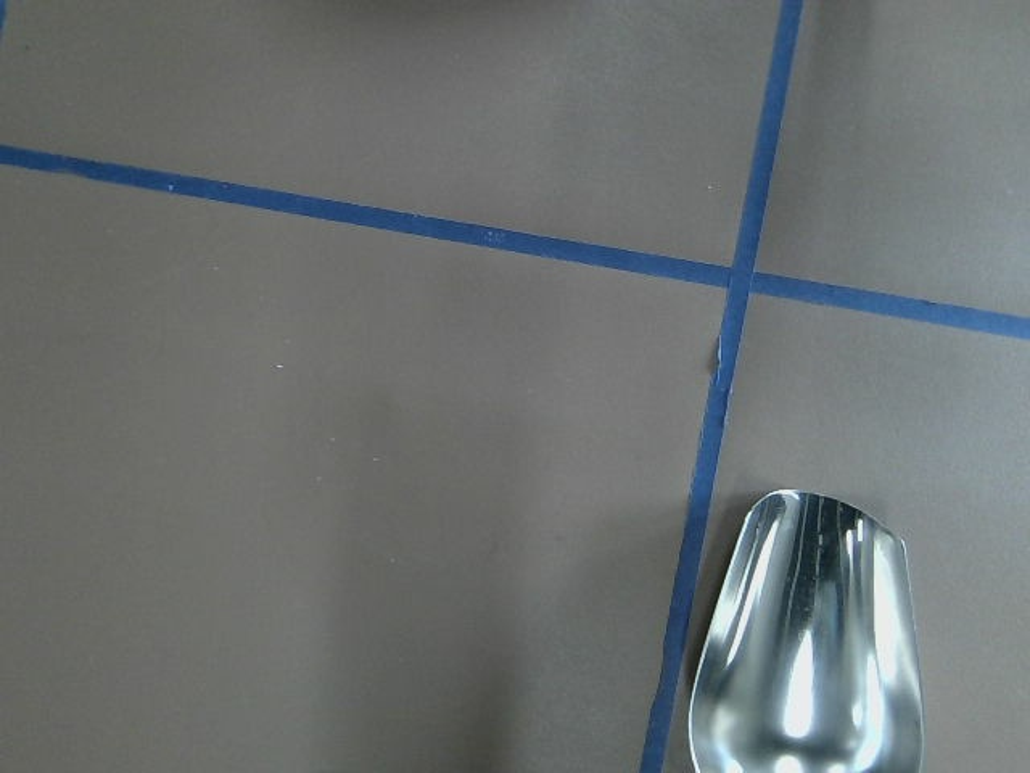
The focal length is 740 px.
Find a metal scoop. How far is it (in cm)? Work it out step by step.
Position in the image: (807, 688)
Edges: (708, 632), (914, 632)
Span in the image = 914 - 708 = 206 px
Real span ≈ 9.4 cm
Distance = focal length * real span / span in the image = 740 * 9.4 / 206 = 33.8 cm
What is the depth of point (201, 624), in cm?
36.8
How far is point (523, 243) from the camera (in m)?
0.362
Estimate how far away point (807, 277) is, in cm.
35.2
